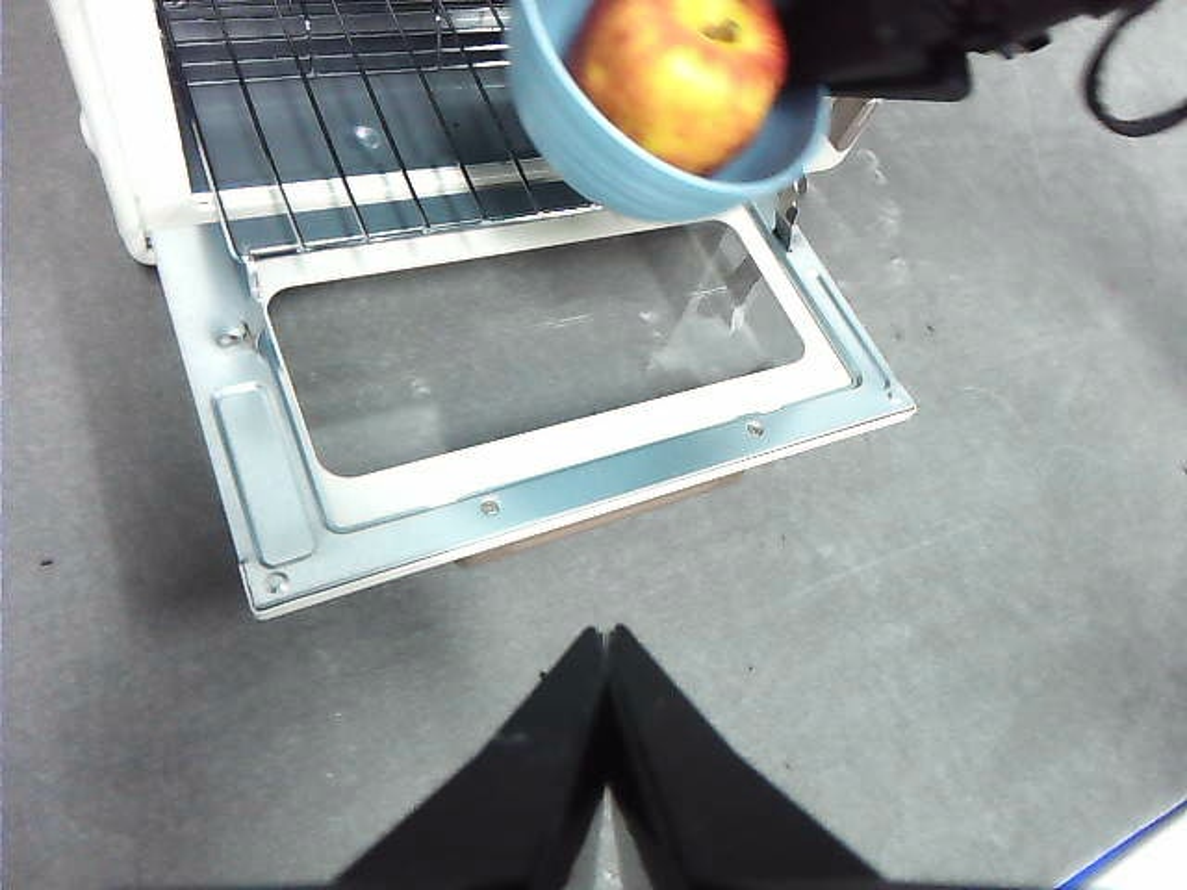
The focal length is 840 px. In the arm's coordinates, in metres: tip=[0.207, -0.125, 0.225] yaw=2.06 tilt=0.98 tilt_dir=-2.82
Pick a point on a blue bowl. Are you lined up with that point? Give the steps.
Blue bowl: at (587, 149)
Where the gripper would land, going straight down: (469, 867)
Error right in the image ≈ 0.007 m
Error up in the image ≈ 0.194 m
Image right, in the arm's axes = (cos(yaw), sin(yaw)) = (cos(2.06), sin(2.06)) = (-0.470, 0.883)
Image up, in the arm's axes = (-sin(yaw), cos(yaw)) = (-0.883, -0.470)
Move = error right × image right + error up × image up = 0.007 × (-0.470, 0.883) + 0.194 × (-0.883, -0.470) = (-0.175, -0.085) m
Goal = tip + move = (0.207, -0.125) + (-0.175, -0.085) = (0.032, -0.210) m
Length of the move = √((-0.175)² + (-0.085)²) = 0.195 m
Lined up (within 0.02 m)? 0.195 ≥ 0.02, so no
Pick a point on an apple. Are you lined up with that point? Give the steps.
Apple: at (687, 75)
Where the gripper would land, going straight down: (469, 867)
Error right in the image ≈ 0.035 m
Error up in the image ≈ 0.210 m
Image right, in the arm's axes = (cos(yaw), sin(yaw)) = (cos(2.06), sin(2.06)) = (-0.470, 0.883)
Image up, in the arm's axes = (-sin(yaw), cos(yaw)) = (-0.883, -0.470)
Move = error right × image right + error up × image up = 0.035 × (-0.470, 0.883) + 0.210 × (-0.883, -0.470) = (-0.202, -0.068) m
Goal = tip + move = (0.207, -0.125) + (-0.202, -0.068) = (0.005, -0.193) m
Length of the move = √((-0.202)² + (-0.068)²) = 0.213 m
Lined up (within 0.02 m)? 0.213 ≥ 0.02, so no
